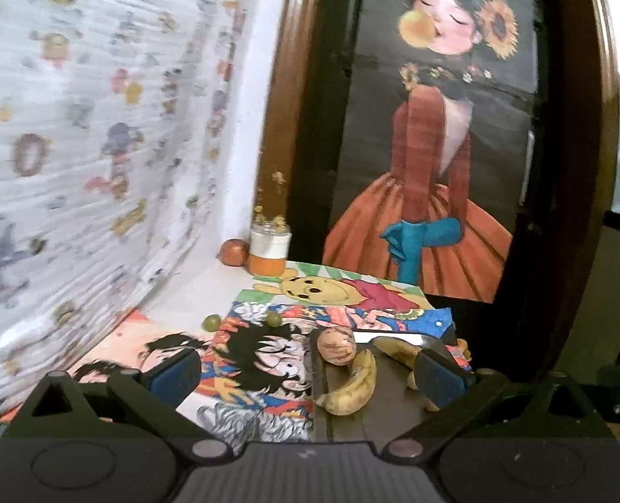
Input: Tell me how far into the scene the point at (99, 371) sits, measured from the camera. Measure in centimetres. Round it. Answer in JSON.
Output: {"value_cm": 31}
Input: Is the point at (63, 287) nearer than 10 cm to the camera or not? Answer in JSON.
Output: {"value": false}
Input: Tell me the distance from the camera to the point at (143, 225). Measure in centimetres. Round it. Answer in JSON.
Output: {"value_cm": 40}
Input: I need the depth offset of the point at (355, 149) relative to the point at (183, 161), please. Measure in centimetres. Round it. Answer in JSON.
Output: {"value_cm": 46}
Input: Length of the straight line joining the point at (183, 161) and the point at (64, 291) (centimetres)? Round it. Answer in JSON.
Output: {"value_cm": 30}
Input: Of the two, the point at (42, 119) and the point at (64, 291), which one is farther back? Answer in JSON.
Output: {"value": "point at (64, 291)"}
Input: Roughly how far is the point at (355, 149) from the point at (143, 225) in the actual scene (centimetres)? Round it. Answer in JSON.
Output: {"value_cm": 71}
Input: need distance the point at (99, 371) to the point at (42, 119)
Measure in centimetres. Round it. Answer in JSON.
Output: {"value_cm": 28}
